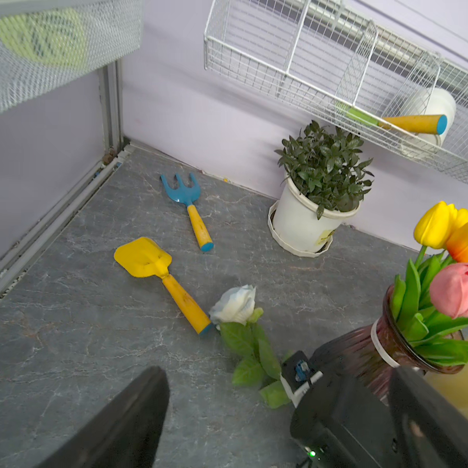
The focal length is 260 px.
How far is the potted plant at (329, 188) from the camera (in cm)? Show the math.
Real size ~ 16.2 cm
Opposite edges: (285, 186), (369, 190)
Size in pixels = sqrt((369 - 285)**2 + (190 - 186)**2) = 84 px
Distance = focal length * real size / size in pixels = 260 * 16.2 / 84 = 50.1 cm
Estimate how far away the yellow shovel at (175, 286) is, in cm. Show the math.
Real size ~ 17.1 cm
Opposite edges: (126, 243), (202, 310)
Size in pixels = sqrt((202 - 126)**2 + (310 - 243)**2) = 101 px
Distance = focal length * real size / size in pixels = 260 * 17.1 / 101 = 44.0 cm
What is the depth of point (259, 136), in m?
0.614
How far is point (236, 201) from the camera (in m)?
0.629
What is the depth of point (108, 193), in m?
0.511
